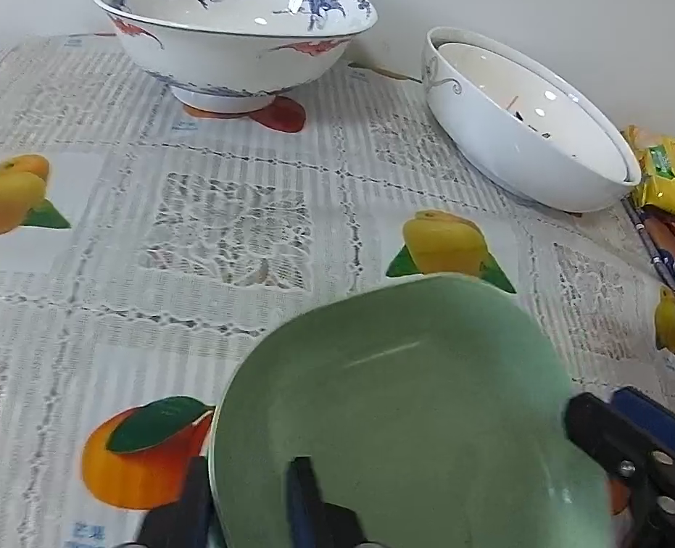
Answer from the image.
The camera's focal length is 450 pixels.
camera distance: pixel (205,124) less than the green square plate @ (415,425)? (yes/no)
No.
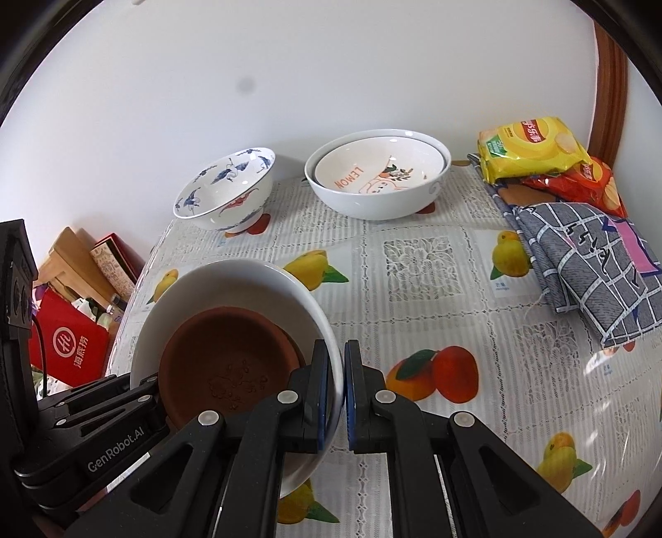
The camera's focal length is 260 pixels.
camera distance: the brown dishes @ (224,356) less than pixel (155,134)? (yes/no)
Yes.
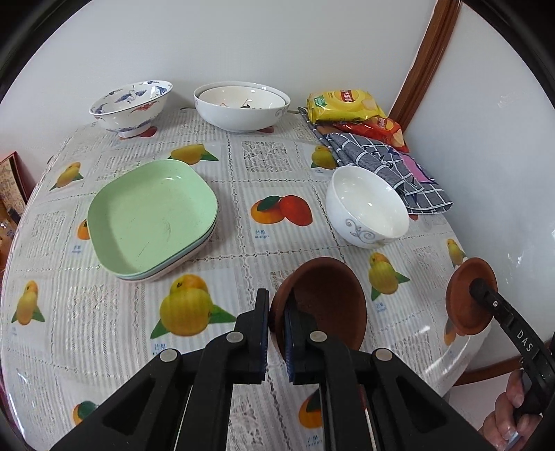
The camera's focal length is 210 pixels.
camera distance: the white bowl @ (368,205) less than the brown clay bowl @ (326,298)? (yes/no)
No.
